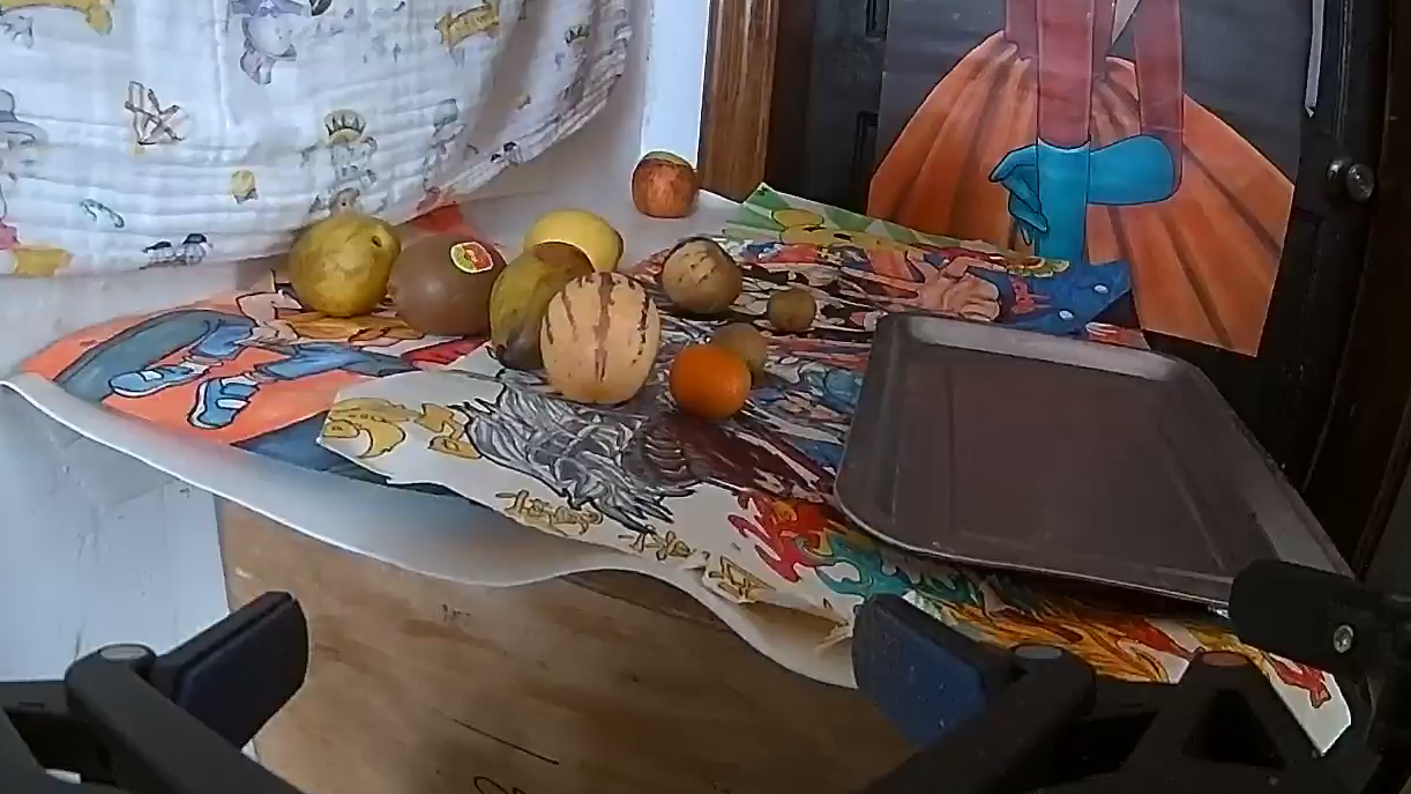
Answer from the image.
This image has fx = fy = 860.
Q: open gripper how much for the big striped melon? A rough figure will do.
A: 0.05 m.
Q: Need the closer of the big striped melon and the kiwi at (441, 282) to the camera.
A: The big striped melon.
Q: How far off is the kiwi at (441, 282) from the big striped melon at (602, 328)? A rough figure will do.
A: 0.10 m.
